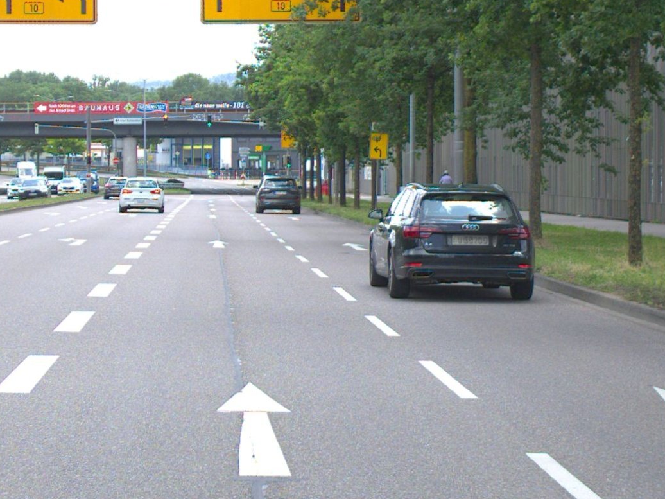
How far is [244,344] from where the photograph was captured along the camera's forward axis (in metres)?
19.6

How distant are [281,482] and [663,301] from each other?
14876mm

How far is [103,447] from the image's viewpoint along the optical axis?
11.9 metres

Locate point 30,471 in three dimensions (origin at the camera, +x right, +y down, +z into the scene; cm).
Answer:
(-151, 111, 1099)

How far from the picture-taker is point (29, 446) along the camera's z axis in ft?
39.2

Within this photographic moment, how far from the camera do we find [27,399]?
14.4 m

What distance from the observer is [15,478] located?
1074 cm

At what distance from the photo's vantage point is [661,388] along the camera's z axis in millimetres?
16091

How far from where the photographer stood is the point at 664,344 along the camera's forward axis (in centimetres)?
2061

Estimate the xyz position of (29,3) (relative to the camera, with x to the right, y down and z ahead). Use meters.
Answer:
(-7.51, -6.06, 54.27)

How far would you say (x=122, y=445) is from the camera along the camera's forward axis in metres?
12.1

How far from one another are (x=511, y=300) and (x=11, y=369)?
39.5 feet

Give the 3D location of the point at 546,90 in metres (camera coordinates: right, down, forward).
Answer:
(4.40, -3.26, 45.48)

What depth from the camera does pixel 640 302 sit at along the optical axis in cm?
2556

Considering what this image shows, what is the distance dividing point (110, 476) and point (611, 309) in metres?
16.1
